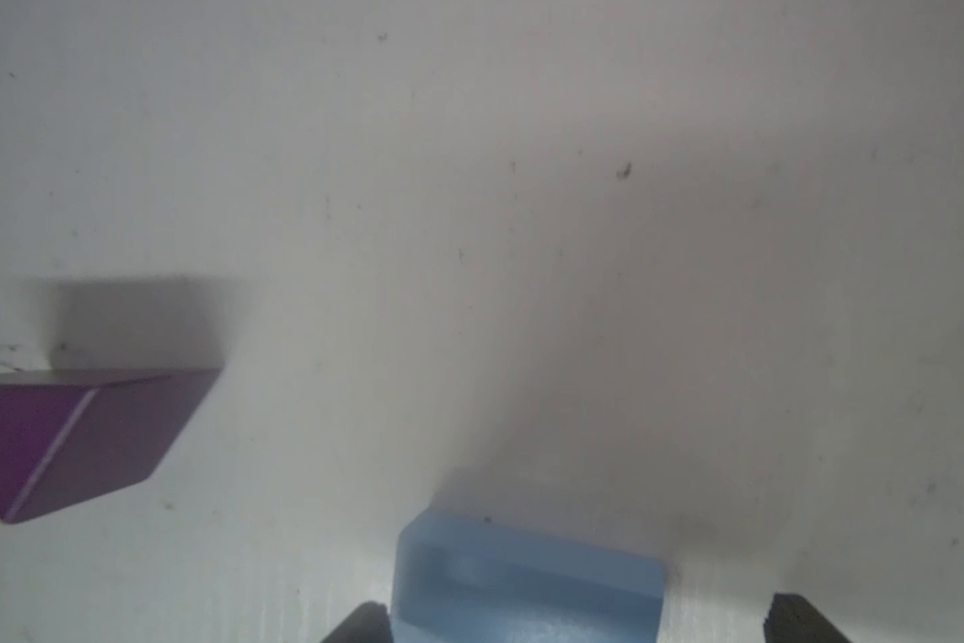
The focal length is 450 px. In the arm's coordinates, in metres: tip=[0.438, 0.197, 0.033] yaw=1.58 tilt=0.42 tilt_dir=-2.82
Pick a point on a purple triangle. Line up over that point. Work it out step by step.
Purple triangle: at (41, 441)
Where the gripper would land: (550, 609)
Offset right in the picture ≈ -0.101 m
Offset up in the picture ≈ 0.034 m
Picture right, in the arm's axes = (cos(yaw), sin(yaw)) = (cos(1.58), sin(1.58)) = (-0.009, 1.000)
Picture up, in the arm's axes = (-sin(yaw), cos(yaw)) = (-1.000, -0.009)
Move = offset right × picture right + offset up × picture up = -0.101 × (-0.009, 1.000) + 0.034 × (-1.000, -0.009) = (-0.033, -0.101) m
Goal = tip + move = (0.438, 0.197) + (-0.033, -0.101) = (0.405, 0.096) m
Distance to move = √((-0.033)² + (-0.101)²) = 0.106 m
Lined up before the move (within 0.02 m)? 0.106 ≥ 0.02, so no
